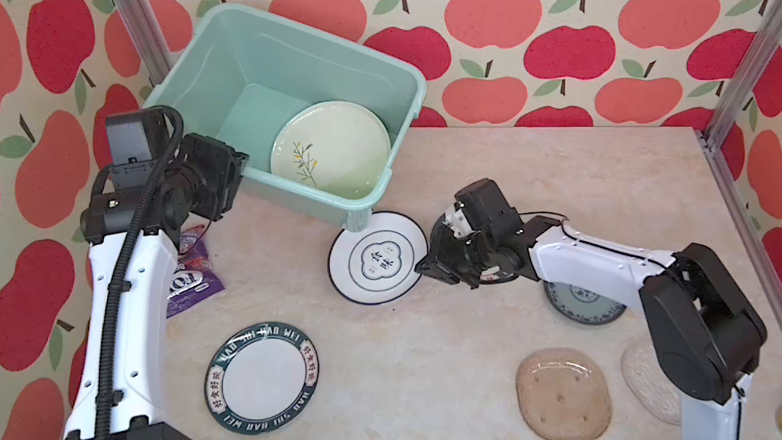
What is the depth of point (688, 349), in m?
0.511
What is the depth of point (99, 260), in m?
0.483
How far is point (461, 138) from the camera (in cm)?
123.4
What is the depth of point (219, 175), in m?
0.681
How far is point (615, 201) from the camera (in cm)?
111.4
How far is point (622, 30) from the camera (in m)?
1.085
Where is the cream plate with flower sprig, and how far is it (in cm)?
(337, 147), 95.0 cm
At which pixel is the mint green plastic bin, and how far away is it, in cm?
(241, 74), 95.7 cm
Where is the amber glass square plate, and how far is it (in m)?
(562, 395), 0.868 m
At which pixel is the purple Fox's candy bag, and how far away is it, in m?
(195, 278), 0.966 m
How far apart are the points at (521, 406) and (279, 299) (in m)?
0.453
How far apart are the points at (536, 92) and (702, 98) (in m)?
0.360
